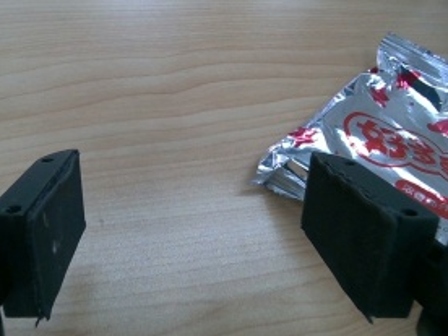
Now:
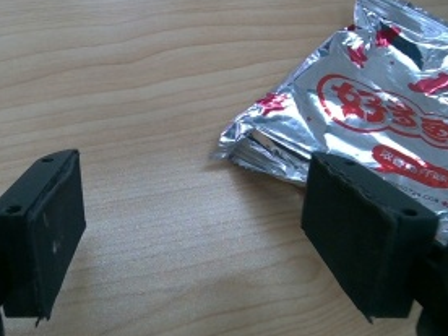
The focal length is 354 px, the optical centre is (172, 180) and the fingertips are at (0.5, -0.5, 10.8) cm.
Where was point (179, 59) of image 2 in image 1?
[218, 91]
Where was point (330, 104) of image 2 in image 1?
[355, 140]
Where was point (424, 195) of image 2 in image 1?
[444, 228]
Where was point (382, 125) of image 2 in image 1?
[404, 161]
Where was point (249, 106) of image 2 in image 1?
[282, 138]
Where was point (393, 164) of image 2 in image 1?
[415, 198]
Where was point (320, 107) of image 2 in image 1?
[346, 142]
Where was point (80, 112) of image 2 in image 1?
[130, 136]
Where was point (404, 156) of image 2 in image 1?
[425, 191]
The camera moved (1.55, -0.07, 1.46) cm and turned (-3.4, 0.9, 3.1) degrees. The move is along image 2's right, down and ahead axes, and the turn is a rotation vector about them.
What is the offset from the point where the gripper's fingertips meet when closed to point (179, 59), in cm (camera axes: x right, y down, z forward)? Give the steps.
In image 1: (218, 91)
Lens distortion: small
Corrected for the turn = (218, 91) rotated by (3.4, -0.9, -3.1) degrees = (208, 66)
Parallax in x = 208 - 179 = 29 px
Pixels from centre = 208 - 172 = 36 px
Depth = (focal length * move right - pixels from centre * move ahead) / parallax = (354 * 1.55 - 36 * 1.46) / 29 = (548.7 - 52.56) / 29 = 496.14 / 29 = 17.1 cm
Right of the camera = (x - centre x) * depth / focal length = (179 - 172) * 17.1 / 354 = 0.3 cm
Down from the camera = (y - centre y) * depth / focal length = (59 - 180) * 17.1 / 354 = -5.8 cm
From the fingertips = (right, down, depth) - fingertips = (0.3, -5.8, 17.1) - (0.5, -0.5, 10.8) = (-0.2, -5.3, 6.3) cm
Between the fingers? no
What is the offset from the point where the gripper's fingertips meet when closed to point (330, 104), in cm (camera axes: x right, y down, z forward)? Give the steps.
In image 1: (355, 140)
Lens distortion: small
Corrected for the turn = (355, 140) rotated by (3.4, -0.9, -3.1) degrees = (347, 109)
Parallax in x = 347 - 330 = 17 px
Pixels from centre = 347 - 172 = 175 px
Depth = (focal length * move right - pixels from centre * move ahead) / parallax = (354 * 1.55 - 175 * 1.46) / 17 = (548.7 - 255.5) / 17 = 293.2 / 17 = 17.2 cm
Right of the camera = (x - centre x) * depth / focal length = (330 - 172) * 17.2 / 354 = 7.7 cm
Down from the camera = (y - centre y) * depth / focal length = (104 - 180) * 17.2 / 354 = -3.7 cm
From the fingertips = (right, down, depth) - fingertips = (7.7, -3.7, 17.2) - (0.5, -0.5, 10.8) = (7.2, -3.2, 6.4) cm
Between the fingers? no
